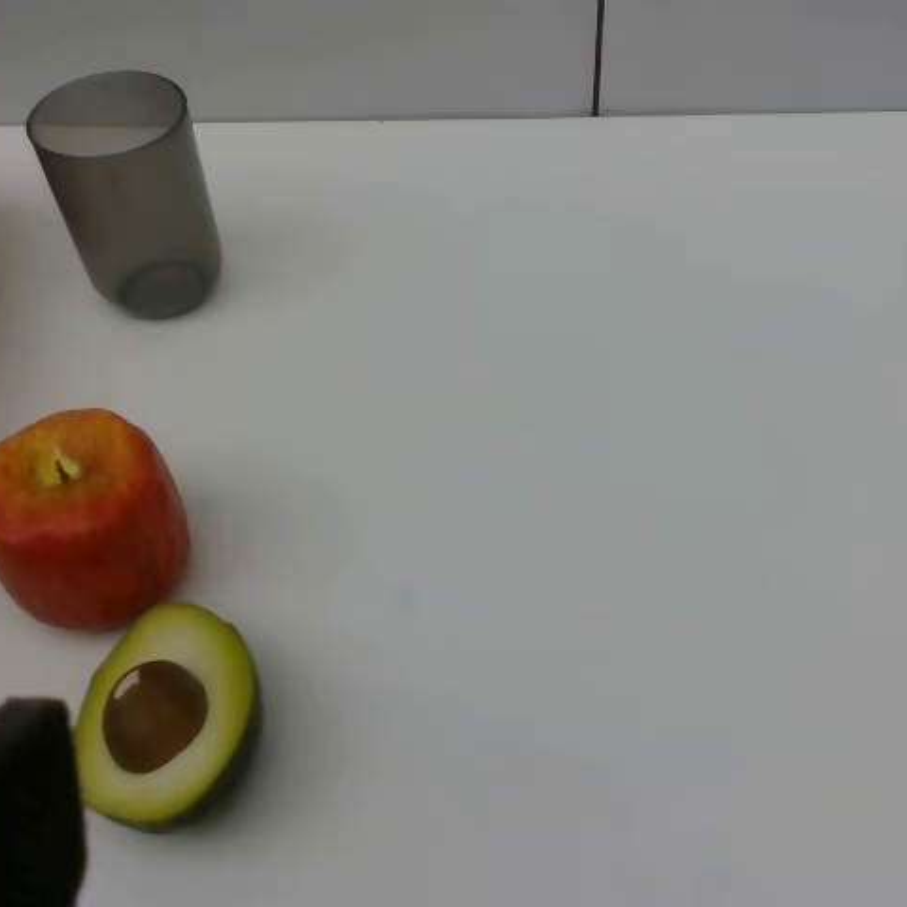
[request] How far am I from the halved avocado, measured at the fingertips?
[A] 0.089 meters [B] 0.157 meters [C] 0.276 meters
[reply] C
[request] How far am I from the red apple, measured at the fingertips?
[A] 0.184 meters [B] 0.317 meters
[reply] B
